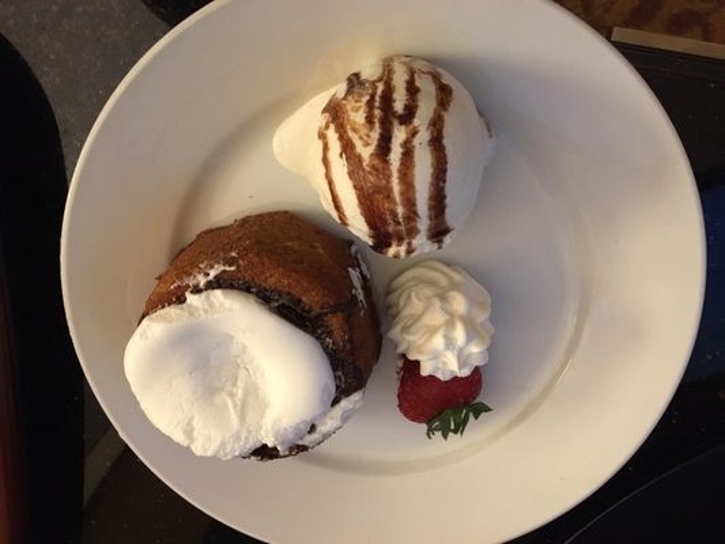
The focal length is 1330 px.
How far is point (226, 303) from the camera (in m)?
0.47
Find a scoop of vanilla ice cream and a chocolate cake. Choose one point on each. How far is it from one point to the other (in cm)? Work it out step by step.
Scoop of vanilla ice cream: pixel (391, 154), depth ≈ 46.6 cm
Chocolate cake: pixel (286, 287), depth ≈ 48.3 cm
Difference in the image plane ≈ 6.0 cm
Depth difference = 48.3 - 46.6 = 1.7 cm
Total distance = sqrt(difference in the image plane^2 + depth difference^2) = sqrt(6.0^2 + 1.7^2) = 6.2 cm
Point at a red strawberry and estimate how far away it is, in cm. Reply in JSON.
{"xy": [438, 399], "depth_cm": 51.9}
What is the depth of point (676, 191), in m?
0.49
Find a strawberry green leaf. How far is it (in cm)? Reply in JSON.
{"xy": [454, 419], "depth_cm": 52.5}
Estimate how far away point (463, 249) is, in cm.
52.1
